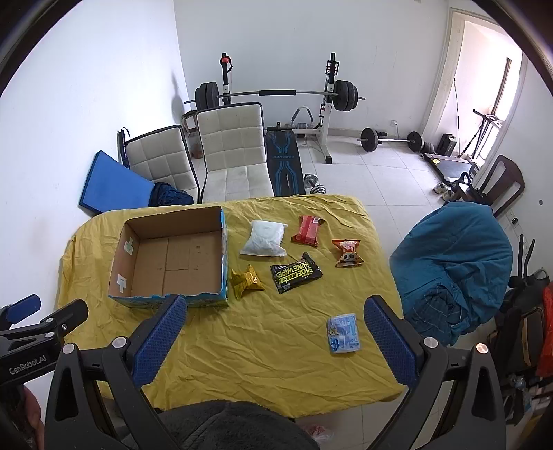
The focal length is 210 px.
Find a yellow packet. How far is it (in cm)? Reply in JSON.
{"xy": [246, 280], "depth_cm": 52.3}
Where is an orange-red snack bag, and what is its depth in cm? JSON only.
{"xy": [350, 258], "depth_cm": 56.8}
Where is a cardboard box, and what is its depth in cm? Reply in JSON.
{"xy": [175, 252], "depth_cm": 60.3}
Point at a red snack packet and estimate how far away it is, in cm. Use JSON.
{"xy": [310, 224], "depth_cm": 63.9}
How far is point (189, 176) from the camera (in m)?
1.15
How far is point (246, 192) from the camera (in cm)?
117.8
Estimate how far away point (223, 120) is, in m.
1.09
